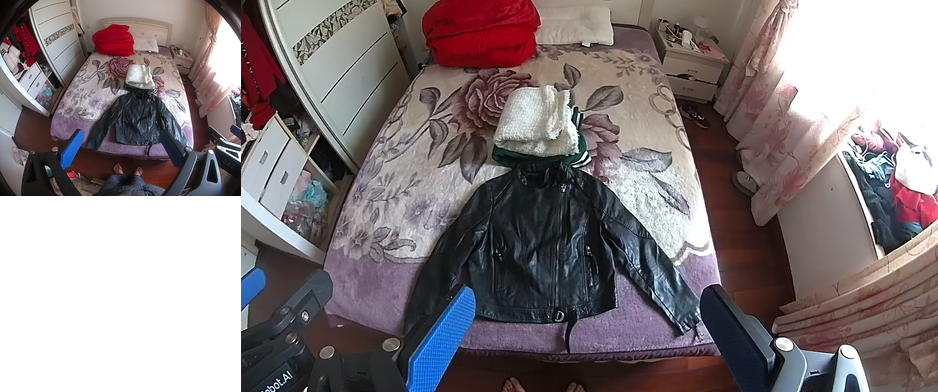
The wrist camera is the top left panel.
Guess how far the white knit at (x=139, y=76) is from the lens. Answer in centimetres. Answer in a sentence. From where the picture was taken, the white knit at (x=139, y=76) is about 50.1 centimetres away.
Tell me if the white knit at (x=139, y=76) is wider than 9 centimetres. yes
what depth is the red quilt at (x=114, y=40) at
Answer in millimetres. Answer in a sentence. From the lens, the red quilt at (x=114, y=40) is about 652 millimetres away.
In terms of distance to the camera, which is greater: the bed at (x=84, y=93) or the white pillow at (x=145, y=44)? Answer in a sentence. Given the bed at (x=84, y=93) and the white pillow at (x=145, y=44), the farther one from the lens is the white pillow.
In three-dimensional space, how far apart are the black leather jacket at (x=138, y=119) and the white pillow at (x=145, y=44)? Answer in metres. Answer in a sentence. A straight line from the black leather jacket at (x=138, y=119) to the white pillow at (x=145, y=44) would be 0.767 metres long.
